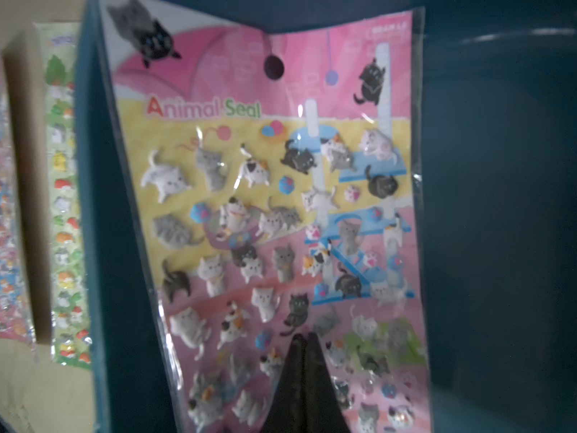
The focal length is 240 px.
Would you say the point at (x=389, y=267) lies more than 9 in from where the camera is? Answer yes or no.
No.
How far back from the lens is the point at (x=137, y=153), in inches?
3 in.
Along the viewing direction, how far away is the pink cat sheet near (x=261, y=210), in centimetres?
9 cm.
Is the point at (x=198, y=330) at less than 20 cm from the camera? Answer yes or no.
Yes.
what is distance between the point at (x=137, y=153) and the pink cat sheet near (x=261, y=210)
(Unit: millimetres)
42 mm.
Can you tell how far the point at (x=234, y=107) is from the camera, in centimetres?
8 cm.
